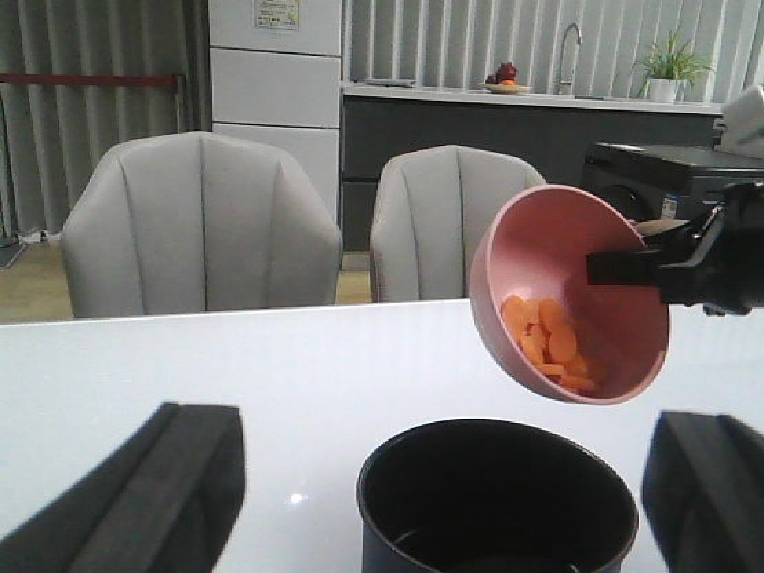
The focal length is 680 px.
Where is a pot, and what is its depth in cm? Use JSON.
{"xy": [498, 535], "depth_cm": 52.3}
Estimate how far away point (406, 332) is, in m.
0.895
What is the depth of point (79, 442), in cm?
59.6
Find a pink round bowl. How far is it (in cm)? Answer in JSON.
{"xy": [541, 237], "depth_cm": 42.4}
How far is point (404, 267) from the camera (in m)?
1.354
